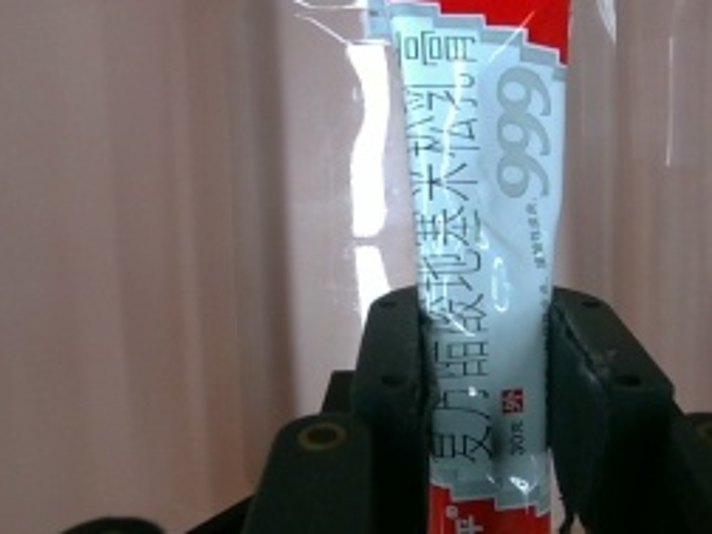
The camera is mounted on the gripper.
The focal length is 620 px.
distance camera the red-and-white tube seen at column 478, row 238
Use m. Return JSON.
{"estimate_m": 0.089}
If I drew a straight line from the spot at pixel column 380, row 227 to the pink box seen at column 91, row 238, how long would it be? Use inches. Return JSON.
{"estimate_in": 3.8}
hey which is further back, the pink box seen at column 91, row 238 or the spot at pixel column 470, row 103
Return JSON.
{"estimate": "pink box seen at column 91, row 238"}
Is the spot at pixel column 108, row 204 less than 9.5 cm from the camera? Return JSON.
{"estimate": false}
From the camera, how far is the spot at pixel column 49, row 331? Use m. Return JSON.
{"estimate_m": 0.160}
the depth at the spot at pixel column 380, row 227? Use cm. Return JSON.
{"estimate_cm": 23.0}
